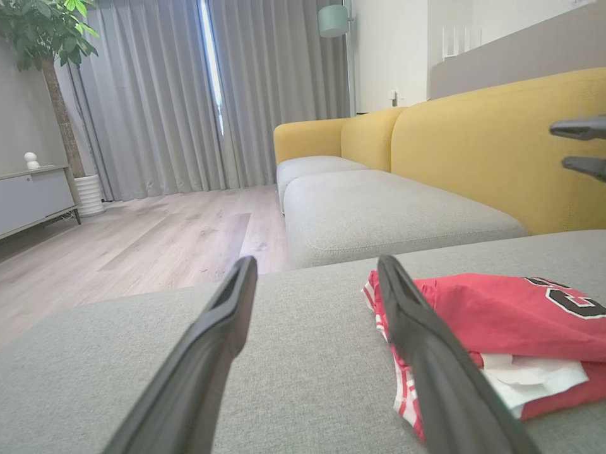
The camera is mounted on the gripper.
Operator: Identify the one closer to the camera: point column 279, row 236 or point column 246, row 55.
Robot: Point column 279, row 236
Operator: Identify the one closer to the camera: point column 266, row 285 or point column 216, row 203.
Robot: Point column 266, row 285
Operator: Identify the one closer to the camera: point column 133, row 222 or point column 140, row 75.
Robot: Point column 133, row 222
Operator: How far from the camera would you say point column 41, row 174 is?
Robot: 2.21m
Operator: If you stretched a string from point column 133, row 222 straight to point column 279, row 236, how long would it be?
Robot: 1.37m
